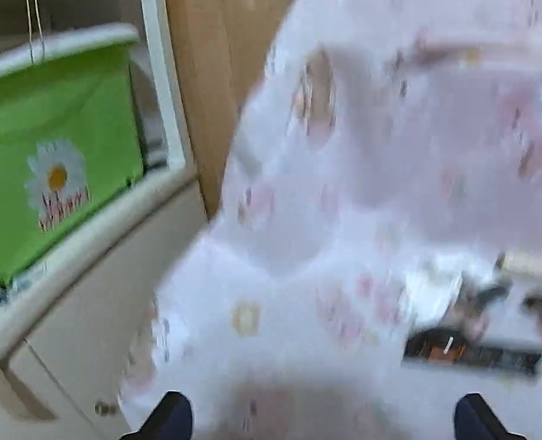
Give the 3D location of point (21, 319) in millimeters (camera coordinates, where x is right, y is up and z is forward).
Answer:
(-291, -94, 340)

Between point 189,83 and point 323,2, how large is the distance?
1.319 ft

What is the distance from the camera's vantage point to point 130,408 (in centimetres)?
23.3

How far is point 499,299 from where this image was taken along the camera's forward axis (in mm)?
256

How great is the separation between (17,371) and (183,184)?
416 mm

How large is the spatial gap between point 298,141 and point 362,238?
0.105 metres

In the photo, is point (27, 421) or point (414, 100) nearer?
point (414, 100)

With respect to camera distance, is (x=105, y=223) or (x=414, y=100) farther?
(x=105, y=223)

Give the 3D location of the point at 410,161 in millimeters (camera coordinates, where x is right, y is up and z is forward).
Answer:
(117, 54, 299)

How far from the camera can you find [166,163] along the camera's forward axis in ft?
2.149

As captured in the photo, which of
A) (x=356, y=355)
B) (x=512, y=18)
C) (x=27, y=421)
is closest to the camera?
(x=356, y=355)

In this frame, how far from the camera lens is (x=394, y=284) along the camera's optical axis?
0.297 m

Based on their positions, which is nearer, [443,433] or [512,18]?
[443,433]

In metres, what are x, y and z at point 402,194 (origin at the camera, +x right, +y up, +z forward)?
(0.115, 0.025, 0.313)

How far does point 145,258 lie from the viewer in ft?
1.815

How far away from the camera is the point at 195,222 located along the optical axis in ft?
2.244

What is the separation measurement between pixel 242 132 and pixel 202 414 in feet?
1.036

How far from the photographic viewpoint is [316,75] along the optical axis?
0.306 metres

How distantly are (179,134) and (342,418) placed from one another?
0.549 metres

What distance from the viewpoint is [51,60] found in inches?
14.99

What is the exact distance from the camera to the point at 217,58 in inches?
28.11

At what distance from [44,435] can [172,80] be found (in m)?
0.560

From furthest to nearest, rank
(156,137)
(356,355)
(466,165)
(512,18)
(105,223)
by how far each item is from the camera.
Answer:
(156,137), (105,223), (512,18), (466,165), (356,355)
